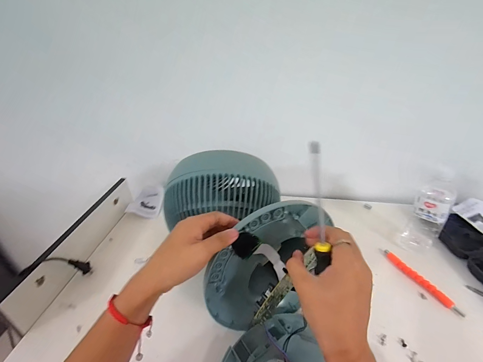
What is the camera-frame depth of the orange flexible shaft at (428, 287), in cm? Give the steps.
Edges: (382, 250), (465, 316)
True size across the line of sight ~ 22.0 cm
Size in pixels = sqrt((465 - 382)**2 + (316 - 250)**2) = 106 px
Focal length ~ 260 px
Depth = focal length * true size / size in pixels = 260 * 22.0 / 106 = 54.0 cm
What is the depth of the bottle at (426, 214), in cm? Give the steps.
Edges: (449, 168), (412, 250)
True size across the line of sight ~ 19.6 cm
Size in pixels = sqrt((449 - 412)**2 + (250 - 168)**2) = 90 px
Depth = focal length * true size / size in pixels = 260 * 19.6 / 90 = 56.6 cm
